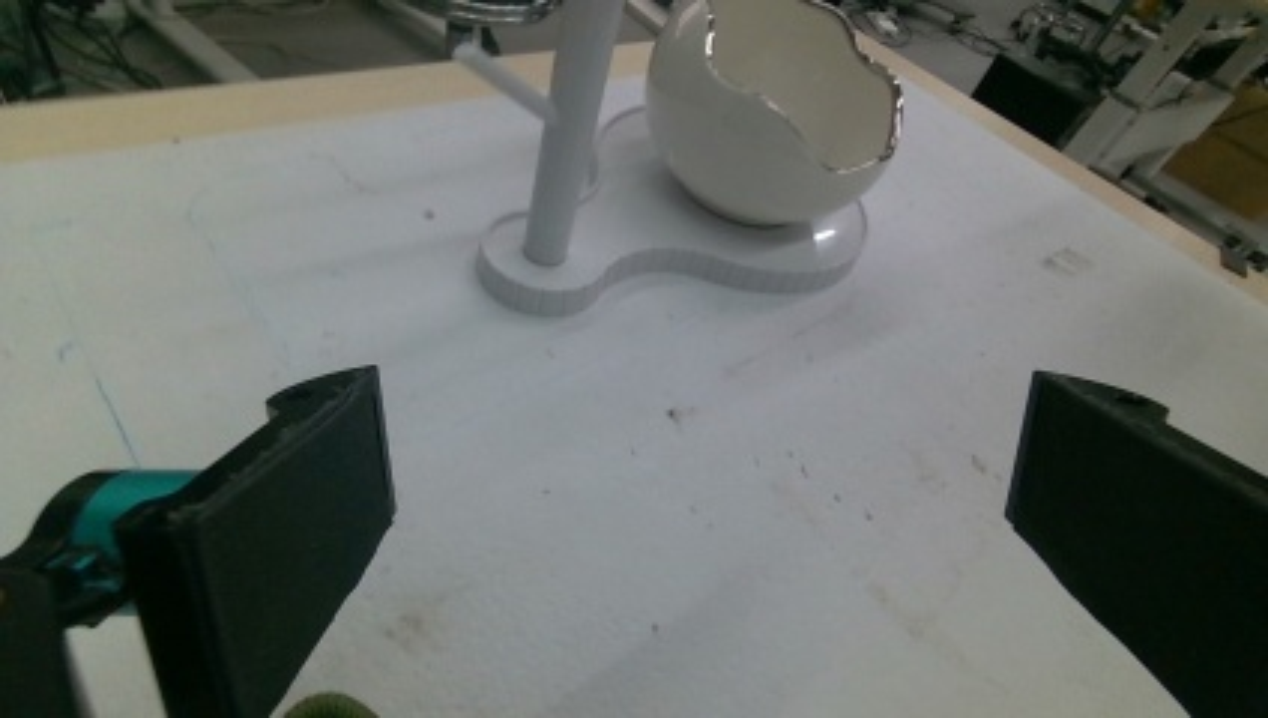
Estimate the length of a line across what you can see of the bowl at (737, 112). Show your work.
Real span ≈ 13.7 cm
Opposite edges: (647, 112), (901, 112)
Apparent span = 901 − 647 = 254 px
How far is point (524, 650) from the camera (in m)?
0.195
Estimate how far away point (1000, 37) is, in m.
3.364
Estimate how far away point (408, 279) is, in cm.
28.5
